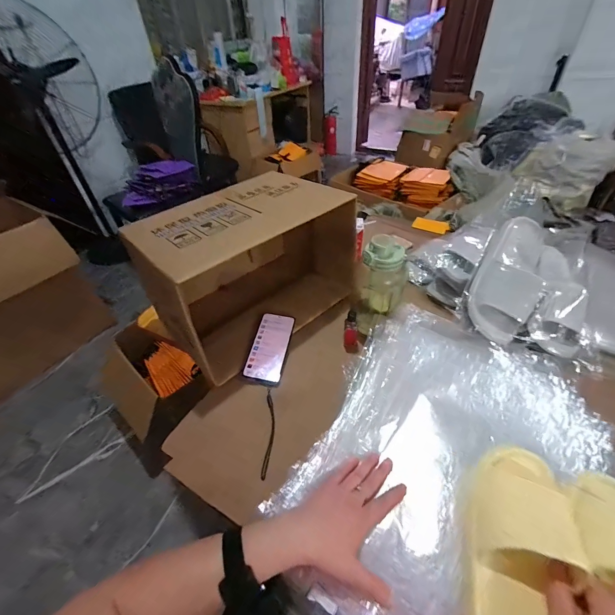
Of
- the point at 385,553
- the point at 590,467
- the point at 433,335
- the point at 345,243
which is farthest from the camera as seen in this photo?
the point at 345,243

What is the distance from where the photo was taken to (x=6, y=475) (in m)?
1.16

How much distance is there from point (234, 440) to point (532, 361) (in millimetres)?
555

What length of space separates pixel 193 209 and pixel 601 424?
808 millimetres

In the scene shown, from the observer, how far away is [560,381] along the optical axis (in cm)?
53.2

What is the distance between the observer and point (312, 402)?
603mm

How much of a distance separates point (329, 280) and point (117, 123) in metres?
2.08

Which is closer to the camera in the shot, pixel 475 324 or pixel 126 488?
pixel 475 324

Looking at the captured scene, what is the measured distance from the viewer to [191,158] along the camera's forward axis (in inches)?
80.71

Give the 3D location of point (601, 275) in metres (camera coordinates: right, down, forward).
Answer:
(0.848, -0.093, 0.897)

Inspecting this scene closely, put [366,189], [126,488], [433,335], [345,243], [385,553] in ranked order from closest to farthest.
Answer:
[385,553] < [433,335] < [345,243] < [126,488] < [366,189]

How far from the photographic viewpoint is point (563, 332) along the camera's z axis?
1.996ft

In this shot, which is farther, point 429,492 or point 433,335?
point 433,335

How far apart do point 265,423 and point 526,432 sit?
42.3 centimetres

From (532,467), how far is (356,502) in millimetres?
237

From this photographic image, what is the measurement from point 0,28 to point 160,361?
1.86 m

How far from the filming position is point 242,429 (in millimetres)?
543

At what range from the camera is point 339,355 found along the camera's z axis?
0.68 metres

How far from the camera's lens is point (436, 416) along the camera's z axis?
20.27 inches

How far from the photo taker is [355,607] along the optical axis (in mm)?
368

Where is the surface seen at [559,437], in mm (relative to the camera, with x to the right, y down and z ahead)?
(384, 198, 474)

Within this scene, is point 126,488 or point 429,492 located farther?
point 126,488

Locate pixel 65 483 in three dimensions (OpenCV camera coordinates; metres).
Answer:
(-0.914, 0.667, 1.175)
